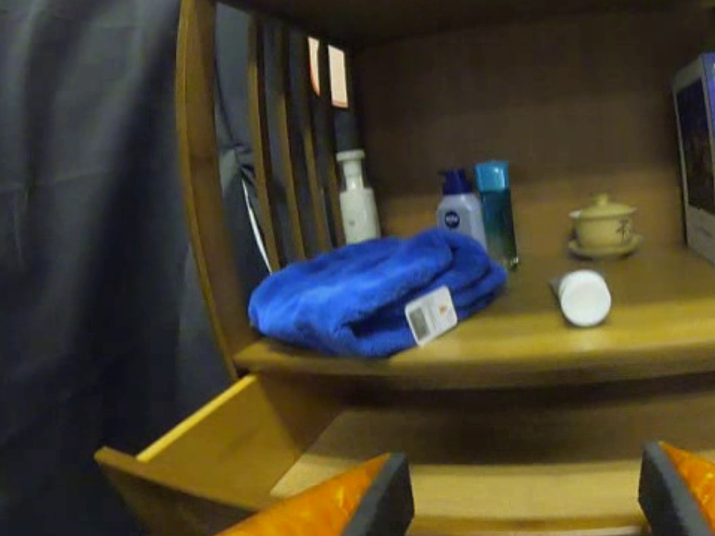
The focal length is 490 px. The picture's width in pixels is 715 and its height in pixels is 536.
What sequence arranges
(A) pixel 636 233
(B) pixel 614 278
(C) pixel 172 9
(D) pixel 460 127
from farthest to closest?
1. (C) pixel 172 9
2. (D) pixel 460 127
3. (A) pixel 636 233
4. (B) pixel 614 278

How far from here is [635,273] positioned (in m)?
0.434

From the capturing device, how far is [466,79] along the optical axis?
0.625 metres

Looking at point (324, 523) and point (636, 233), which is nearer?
point (324, 523)

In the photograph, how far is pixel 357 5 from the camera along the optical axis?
1.642 ft

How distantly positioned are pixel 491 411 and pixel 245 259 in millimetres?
965

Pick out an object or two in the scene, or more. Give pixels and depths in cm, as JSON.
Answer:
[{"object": "small white cylindrical container", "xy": [581, 297], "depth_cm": 32.3}, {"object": "tabletop", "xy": [690, 312], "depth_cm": 29.8}, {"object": "blue towel", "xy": [367, 287], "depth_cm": 34.8}, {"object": "lidded cup", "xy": [603, 226], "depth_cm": 50.0}]

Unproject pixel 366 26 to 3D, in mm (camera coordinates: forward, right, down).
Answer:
(576, -13, -360)

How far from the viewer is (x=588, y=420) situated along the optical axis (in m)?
0.384

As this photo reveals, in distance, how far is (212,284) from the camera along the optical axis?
1.346ft

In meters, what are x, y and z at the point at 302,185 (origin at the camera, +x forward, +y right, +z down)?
(0.553, -0.067, -0.105)

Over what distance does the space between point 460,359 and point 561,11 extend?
1.769 feet

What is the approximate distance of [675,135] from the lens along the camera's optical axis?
1.697 feet

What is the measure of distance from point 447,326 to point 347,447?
0.178 metres

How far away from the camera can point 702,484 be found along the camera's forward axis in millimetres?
93

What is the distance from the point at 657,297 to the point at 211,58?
0.466 m

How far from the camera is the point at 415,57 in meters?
0.649

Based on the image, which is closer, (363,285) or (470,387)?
(363,285)
